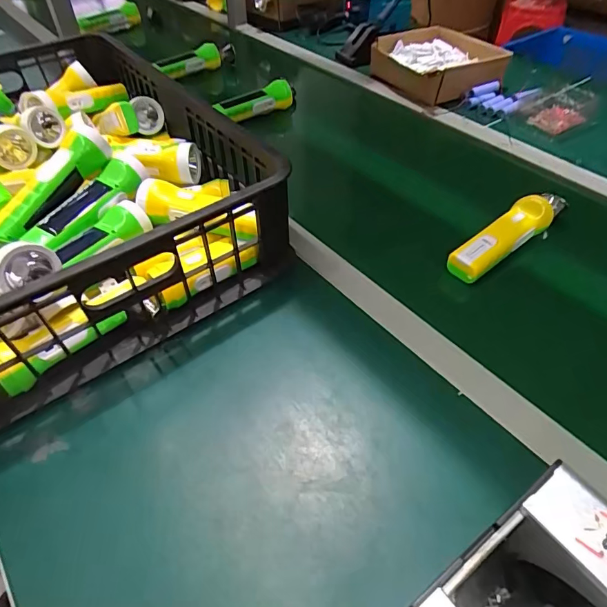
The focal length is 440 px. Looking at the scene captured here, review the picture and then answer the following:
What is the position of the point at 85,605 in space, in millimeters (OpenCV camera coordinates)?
(-167, 232, 336)

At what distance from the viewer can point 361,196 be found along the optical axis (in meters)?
0.801

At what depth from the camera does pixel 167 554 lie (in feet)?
1.155

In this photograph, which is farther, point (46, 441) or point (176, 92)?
point (176, 92)

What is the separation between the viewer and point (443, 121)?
84.8 centimetres

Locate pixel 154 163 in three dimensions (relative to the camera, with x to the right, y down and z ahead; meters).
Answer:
(-0.195, -0.184, 0.574)

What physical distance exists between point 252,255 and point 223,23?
126.5cm

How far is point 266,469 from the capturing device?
38.6 centimetres

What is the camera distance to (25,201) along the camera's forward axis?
484 millimetres

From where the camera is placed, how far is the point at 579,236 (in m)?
0.633

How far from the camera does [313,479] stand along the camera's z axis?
1.242 ft

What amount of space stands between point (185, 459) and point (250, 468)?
2.37 inches

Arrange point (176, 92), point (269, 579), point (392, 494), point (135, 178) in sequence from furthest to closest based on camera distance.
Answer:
point (176, 92)
point (135, 178)
point (392, 494)
point (269, 579)

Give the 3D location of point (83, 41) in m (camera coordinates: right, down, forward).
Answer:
(-0.391, -0.467, 0.777)

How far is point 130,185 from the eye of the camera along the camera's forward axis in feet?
1.781

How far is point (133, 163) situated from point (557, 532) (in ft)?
1.858

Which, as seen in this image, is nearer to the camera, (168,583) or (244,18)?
(168,583)

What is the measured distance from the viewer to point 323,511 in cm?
36.3

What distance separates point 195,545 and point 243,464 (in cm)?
7.3

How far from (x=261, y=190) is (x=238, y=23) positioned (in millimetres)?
1261

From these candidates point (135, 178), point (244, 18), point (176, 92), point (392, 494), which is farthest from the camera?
point (244, 18)

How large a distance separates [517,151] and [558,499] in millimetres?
726

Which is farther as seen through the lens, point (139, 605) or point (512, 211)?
point (512, 211)
